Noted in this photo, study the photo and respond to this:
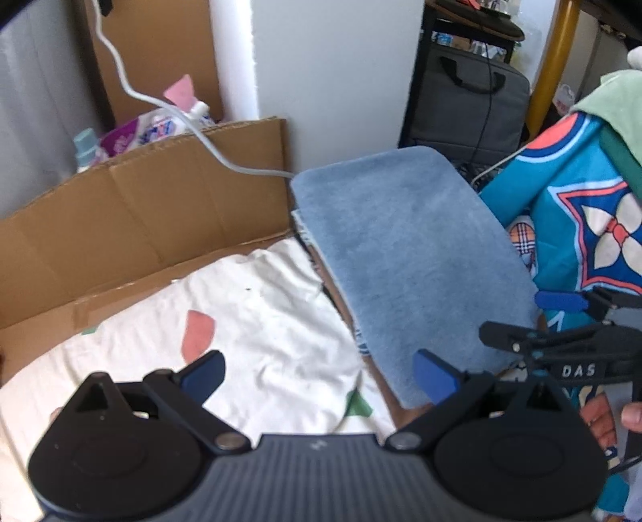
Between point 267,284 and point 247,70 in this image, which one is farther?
point 267,284

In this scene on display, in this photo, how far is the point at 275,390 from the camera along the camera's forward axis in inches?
13.58

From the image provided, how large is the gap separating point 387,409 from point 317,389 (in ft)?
0.29

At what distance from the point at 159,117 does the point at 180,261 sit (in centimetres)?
24.1

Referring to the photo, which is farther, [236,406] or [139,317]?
[139,317]

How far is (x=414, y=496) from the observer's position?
0.04 metres

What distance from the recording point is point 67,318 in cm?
40.5

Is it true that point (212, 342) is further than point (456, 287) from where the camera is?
Yes

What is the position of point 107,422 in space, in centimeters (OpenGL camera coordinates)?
(-5.4, -3.6, -5.5)

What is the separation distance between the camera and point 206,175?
1.153 ft

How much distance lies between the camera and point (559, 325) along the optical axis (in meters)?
0.34

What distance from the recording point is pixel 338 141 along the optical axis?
0.40m

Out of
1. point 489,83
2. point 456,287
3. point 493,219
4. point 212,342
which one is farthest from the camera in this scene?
point 489,83

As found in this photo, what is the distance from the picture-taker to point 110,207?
334mm

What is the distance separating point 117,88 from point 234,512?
70.9 cm

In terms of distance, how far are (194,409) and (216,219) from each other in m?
0.39

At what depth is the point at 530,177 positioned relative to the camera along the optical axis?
0.30 meters

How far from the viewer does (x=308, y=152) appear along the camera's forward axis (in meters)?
0.40

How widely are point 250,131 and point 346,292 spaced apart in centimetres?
23.0

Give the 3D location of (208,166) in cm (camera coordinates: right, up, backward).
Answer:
(-14.2, 15.0, -34.1)

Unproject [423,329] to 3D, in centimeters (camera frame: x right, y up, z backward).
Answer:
(8.9, -4.0, -23.7)

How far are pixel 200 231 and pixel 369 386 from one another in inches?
13.05

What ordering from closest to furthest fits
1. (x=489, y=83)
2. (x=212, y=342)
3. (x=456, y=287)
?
(x=456, y=287) < (x=212, y=342) < (x=489, y=83)
